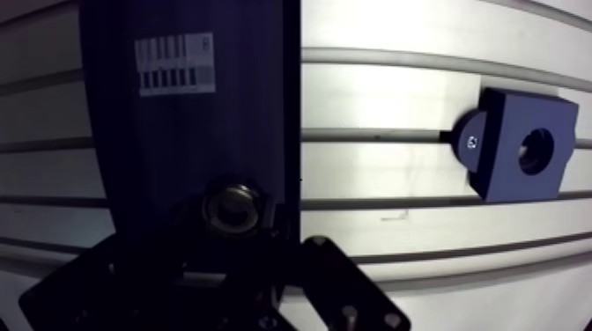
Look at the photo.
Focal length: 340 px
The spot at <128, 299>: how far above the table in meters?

Its height is 0.139 m.

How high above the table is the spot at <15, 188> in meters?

Its height is 0.000 m.

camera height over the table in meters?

It's 0.202 m up.

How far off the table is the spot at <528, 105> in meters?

Its height is 0.023 m.

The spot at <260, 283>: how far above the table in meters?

It's 0.126 m up.

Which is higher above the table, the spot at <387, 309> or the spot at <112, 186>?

The spot at <387, 309> is higher.

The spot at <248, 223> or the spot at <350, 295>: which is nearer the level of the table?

The spot at <248, 223> is lower.

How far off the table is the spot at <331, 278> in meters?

It's 0.119 m up.

